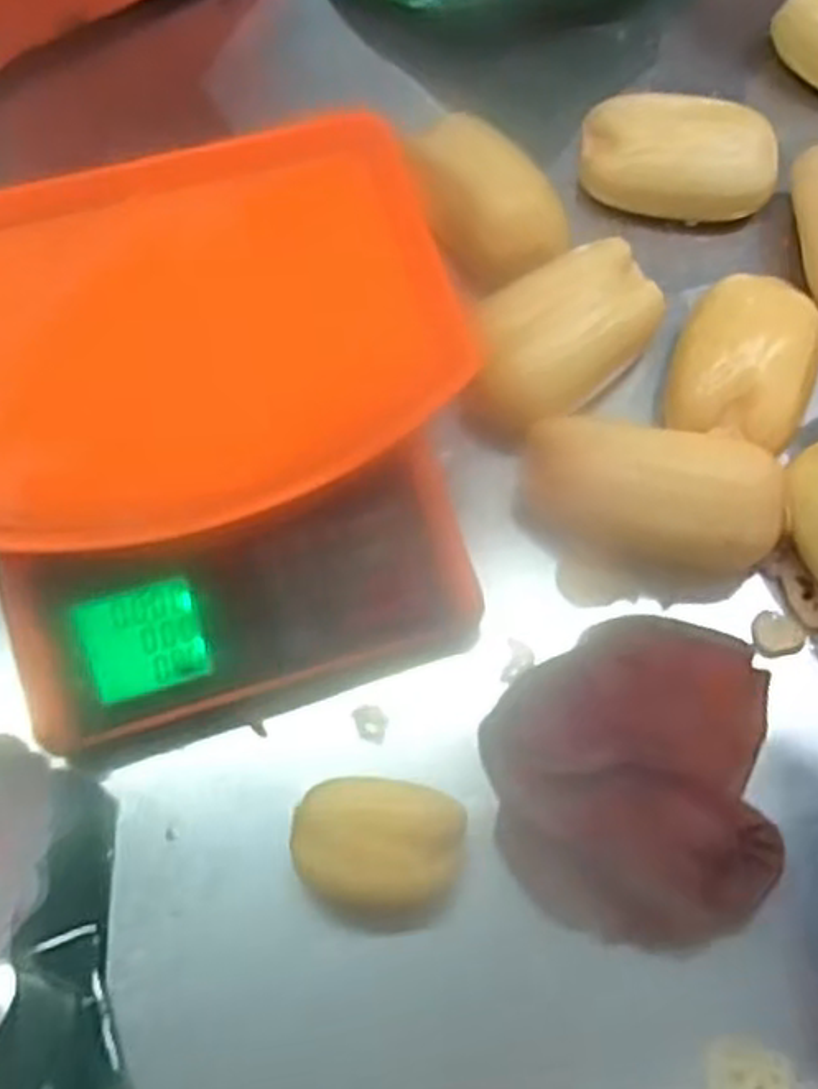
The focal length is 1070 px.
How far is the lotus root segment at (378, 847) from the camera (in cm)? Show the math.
Edge pixels: (289, 844), (465, 844)
True span ~ 8.7 cm
Span in the image = 465 - 289 = 176 px
Distance from the camera = focal length * true span / span in the image = 1070 * 8.7 / 176 = 52.9 cm
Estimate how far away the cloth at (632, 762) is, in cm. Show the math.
Edge pixels: (642, 615), (642, 950)
True span ~ 17.4 cm
Span in the image = 950 - 615 = 335 px
Distance from the camera = focal length * true span / span in the image = 1070 * 17.4 / 335 = 55.6 cm
